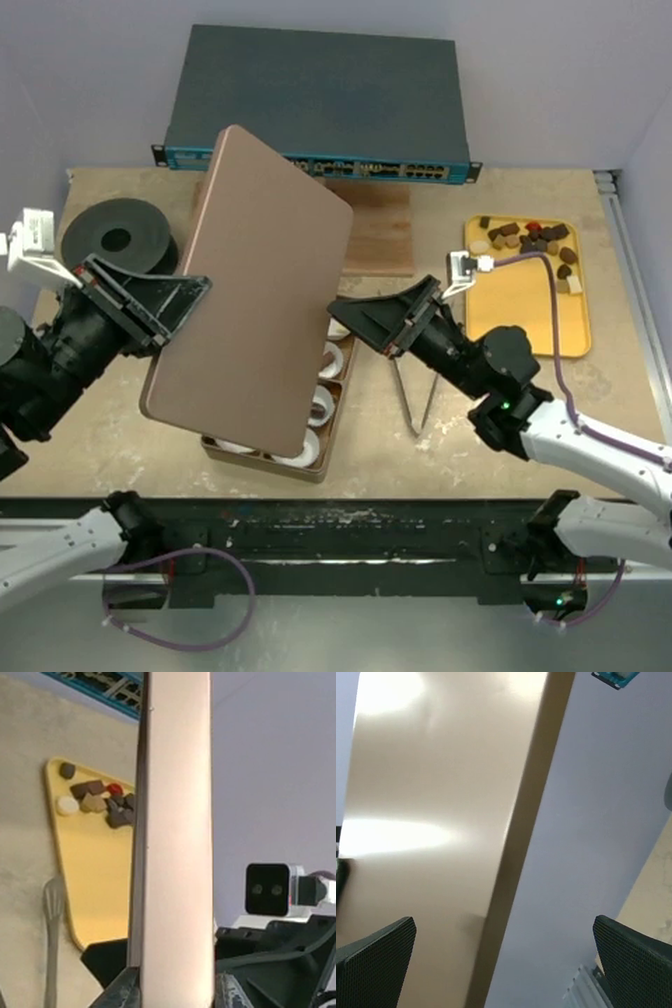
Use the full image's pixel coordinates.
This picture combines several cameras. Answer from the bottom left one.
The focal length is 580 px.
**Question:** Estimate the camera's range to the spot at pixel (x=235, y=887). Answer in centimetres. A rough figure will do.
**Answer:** 103 centimetres.

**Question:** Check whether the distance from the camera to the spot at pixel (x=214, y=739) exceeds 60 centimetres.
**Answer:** Yes.

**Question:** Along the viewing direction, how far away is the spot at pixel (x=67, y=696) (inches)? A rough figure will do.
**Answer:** 38 inches.

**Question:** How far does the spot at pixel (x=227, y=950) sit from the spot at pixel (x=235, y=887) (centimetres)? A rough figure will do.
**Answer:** 61 centimetres.

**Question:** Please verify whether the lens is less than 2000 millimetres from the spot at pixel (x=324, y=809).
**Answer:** Yes.

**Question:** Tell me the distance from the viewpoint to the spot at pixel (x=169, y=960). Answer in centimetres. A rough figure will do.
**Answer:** 12 centimetres.

